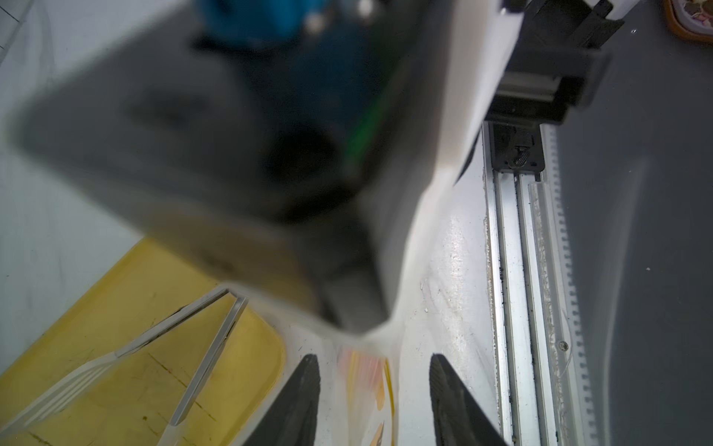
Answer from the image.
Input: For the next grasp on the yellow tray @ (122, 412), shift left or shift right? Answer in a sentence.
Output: To bring the tool in line with the yellow tray, nudge it left.
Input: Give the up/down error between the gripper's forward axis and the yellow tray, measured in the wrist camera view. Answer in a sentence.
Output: In the eye-in-hand camera, the up/down gap between the gripper's aim and the yellow tray is 7.2 inches down.
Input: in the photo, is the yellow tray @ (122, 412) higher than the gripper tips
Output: No.
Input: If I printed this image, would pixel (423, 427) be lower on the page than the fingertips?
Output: Yes.
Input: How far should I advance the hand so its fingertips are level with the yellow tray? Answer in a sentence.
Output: Projected onto the approach axis, the distance from the fingertips to the yellow tray comes to 3.2 inches.
